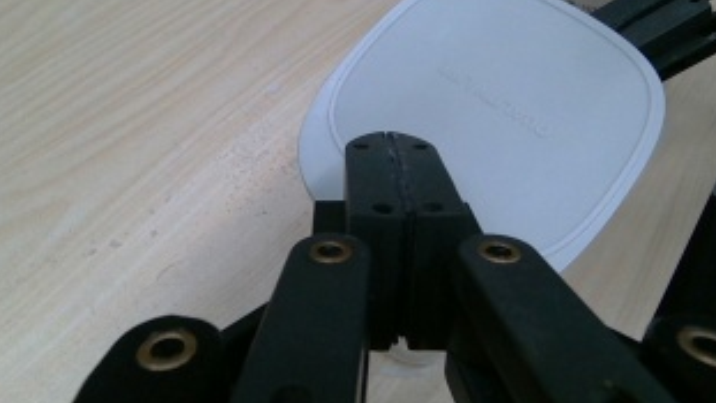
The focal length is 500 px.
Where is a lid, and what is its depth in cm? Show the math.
Pixel: (486, 70)
Edge pixels: (339, 67), (647, 156)
Size in the image = √((647 - 339)² + (156 - 67)²) = 321 px
Physical size ≈ 7.8 cm
Distance from the camera = focal length · physical size / size in the image = 500 · 7.8 / 321 = 12.1 cm
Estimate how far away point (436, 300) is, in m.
0.084
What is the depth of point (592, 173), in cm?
10.9
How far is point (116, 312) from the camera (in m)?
0.206
